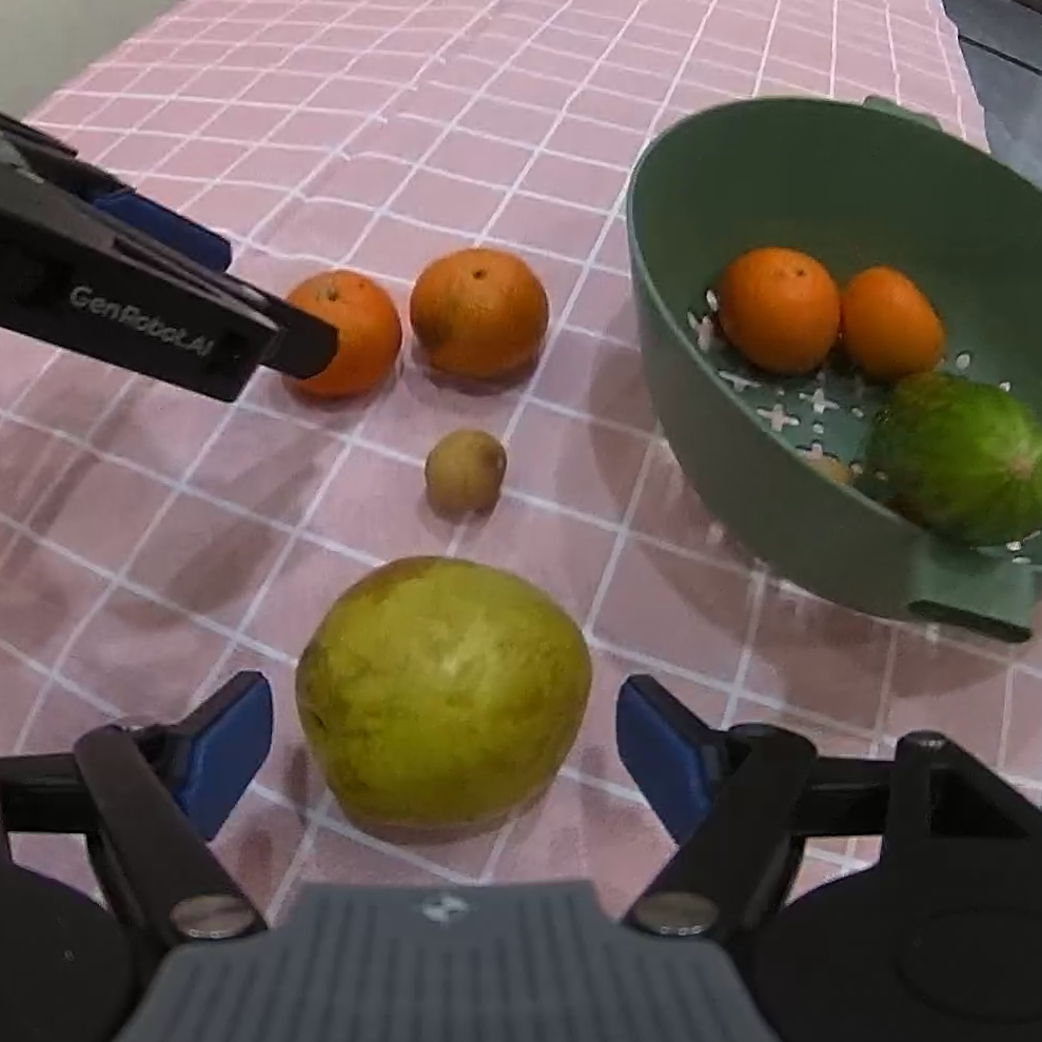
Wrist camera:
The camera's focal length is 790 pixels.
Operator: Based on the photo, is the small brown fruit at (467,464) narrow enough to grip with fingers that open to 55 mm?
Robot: Yes
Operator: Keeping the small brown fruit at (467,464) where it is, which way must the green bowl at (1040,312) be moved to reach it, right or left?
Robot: Left
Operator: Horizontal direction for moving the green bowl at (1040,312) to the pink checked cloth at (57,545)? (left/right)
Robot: Left
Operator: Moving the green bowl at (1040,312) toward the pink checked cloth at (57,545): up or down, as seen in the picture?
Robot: Down
